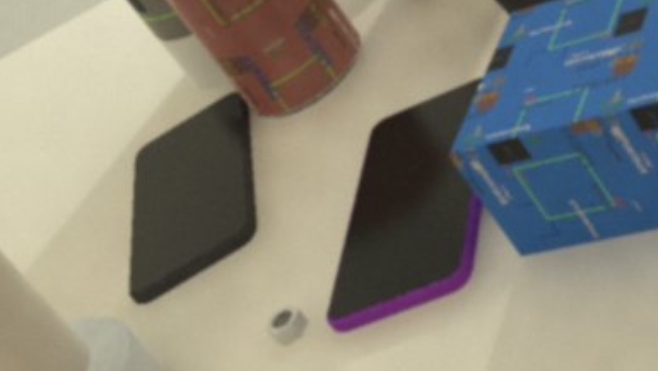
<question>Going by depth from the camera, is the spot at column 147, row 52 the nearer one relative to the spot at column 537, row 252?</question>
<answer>Nope</answer>
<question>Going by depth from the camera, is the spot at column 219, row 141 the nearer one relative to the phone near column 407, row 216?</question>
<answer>Nope</answer>
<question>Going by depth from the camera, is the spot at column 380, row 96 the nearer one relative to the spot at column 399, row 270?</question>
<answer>Nope</answer>
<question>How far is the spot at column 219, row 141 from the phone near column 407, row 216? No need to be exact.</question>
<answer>20 cm</answer>
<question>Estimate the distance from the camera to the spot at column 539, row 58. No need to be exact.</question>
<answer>73 cm</answer>
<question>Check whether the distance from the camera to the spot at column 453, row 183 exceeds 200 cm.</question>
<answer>Nope</answer>
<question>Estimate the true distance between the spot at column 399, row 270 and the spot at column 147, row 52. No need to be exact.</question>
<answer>43 cm</answer>
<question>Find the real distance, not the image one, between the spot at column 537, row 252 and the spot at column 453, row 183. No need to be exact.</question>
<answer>8 cm</answer>
